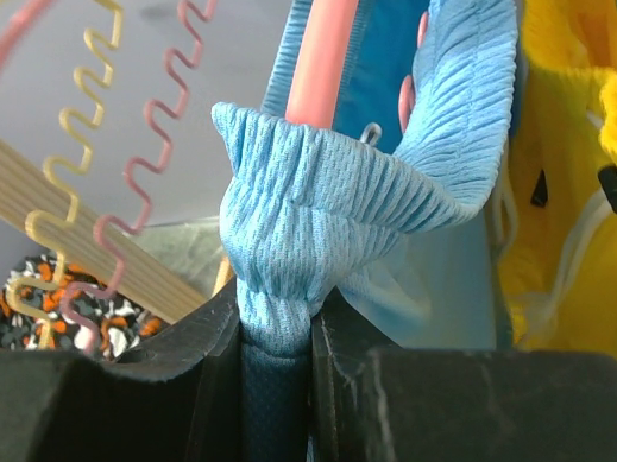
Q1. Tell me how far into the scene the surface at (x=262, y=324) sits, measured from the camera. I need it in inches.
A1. Approximately 3.7 in.

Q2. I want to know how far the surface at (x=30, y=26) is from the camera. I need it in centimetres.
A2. 23.7 cm from the camera.

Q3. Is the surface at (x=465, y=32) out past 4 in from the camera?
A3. Yep.

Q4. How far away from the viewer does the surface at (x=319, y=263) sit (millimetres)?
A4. Somewhere near 95 mm.

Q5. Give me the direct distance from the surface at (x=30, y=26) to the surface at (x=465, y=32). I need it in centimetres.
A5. Best guess: 21.9 cm.

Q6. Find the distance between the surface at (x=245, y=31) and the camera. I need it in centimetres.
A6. About 46.4 cm from the camera.

